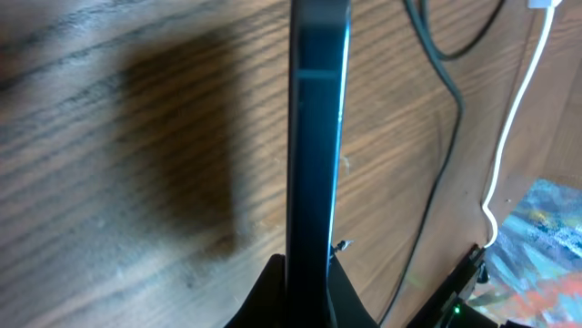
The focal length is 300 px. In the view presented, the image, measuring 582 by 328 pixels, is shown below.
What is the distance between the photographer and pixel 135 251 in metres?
0.135

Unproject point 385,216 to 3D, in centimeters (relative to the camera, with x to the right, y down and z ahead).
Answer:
(8.9, 4.9, 28.2)

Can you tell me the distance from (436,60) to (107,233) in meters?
0.263

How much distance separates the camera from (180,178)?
13.8 centimetres

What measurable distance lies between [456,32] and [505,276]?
1.123 m

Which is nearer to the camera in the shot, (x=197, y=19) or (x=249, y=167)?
(x=197, y=19)

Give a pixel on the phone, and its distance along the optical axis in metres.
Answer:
[316, 137], 0.057 metres

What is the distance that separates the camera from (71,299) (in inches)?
4.87

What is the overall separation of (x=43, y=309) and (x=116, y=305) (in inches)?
1.09

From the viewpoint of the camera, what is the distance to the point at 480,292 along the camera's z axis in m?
1.140

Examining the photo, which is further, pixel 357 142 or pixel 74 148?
pixel 357 142

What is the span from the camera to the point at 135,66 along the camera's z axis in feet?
0.366

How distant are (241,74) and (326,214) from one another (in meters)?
0.100

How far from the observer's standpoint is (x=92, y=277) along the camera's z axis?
0.414ft

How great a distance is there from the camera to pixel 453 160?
1.137 ft

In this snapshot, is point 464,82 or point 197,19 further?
point 464,82

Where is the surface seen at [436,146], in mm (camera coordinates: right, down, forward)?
(151, -19, 305)

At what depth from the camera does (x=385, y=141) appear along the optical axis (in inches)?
9.42
